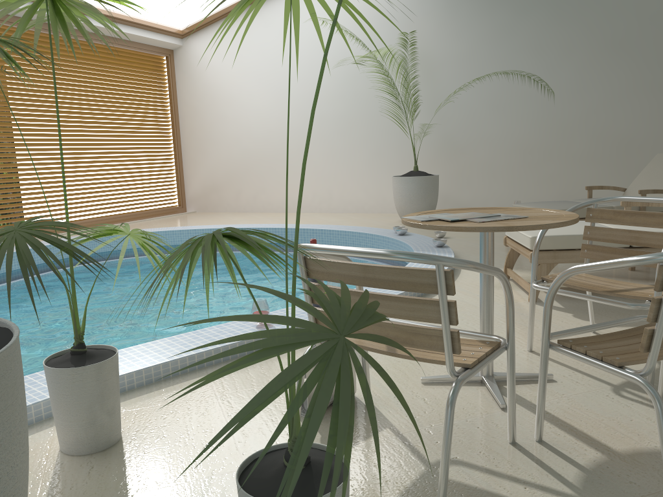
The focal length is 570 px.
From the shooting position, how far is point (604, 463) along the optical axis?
181cm

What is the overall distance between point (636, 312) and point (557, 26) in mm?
5786

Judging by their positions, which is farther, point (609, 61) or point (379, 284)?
point (609, 61)

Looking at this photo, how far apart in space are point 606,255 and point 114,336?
331cm

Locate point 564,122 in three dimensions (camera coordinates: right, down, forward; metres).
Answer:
(3.26, -1.76, 8.03)

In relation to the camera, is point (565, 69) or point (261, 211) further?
point (261, 211)

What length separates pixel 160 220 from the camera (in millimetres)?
9666

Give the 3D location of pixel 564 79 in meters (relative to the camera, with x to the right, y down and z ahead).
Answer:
(3.23, -2.33, 7.94)

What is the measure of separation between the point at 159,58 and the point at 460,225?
9.85 m

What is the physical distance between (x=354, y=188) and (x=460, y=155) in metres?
1.82

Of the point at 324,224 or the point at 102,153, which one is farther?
the point at 102,153

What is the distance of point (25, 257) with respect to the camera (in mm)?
1608

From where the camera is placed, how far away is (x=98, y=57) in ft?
30.8

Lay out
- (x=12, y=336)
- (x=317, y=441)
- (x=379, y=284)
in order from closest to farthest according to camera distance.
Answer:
(x=12, y=336), (x=379, y=284), (x=317, y=441)

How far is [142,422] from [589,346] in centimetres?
164

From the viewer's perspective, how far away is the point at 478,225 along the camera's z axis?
208cm

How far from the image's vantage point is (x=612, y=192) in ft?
26.0

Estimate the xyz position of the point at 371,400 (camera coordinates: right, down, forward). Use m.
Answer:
(0.06, 0.23, 0.87)

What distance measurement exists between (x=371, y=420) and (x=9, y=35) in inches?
352

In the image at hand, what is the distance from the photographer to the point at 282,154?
32.8 feet

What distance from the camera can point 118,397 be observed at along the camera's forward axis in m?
2.08

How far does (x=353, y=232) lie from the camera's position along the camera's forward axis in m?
6.85

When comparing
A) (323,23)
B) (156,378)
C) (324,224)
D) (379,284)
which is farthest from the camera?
(323,23)
